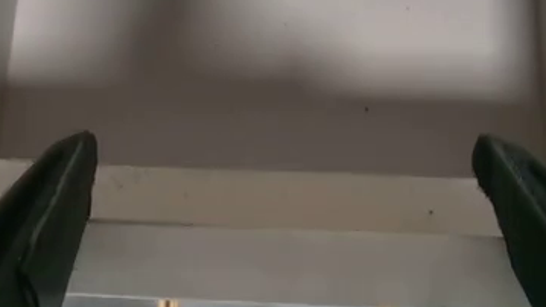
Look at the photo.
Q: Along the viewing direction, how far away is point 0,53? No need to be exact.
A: 29cm
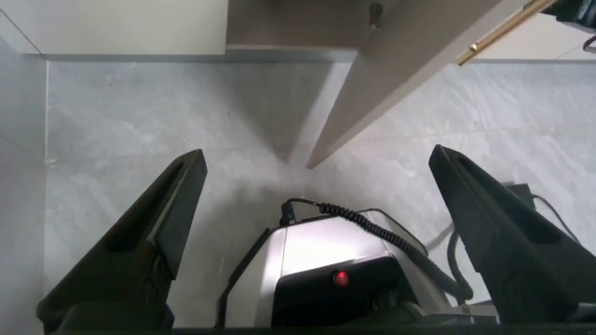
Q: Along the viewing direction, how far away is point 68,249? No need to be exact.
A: 70cm
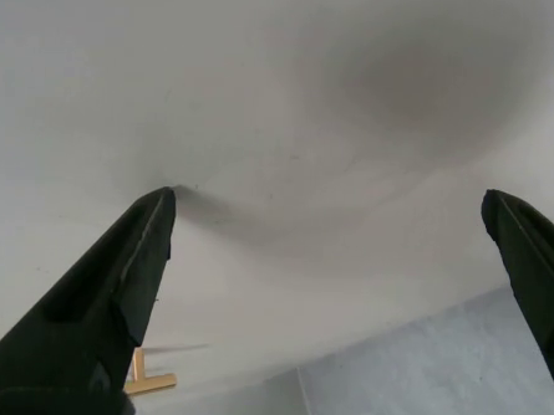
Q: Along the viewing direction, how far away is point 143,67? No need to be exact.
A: 9cm
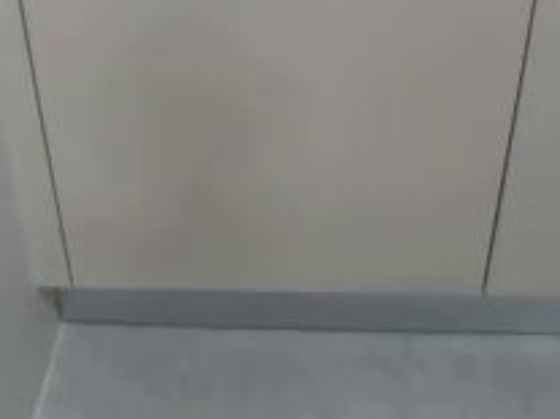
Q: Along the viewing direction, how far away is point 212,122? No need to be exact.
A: 76cm
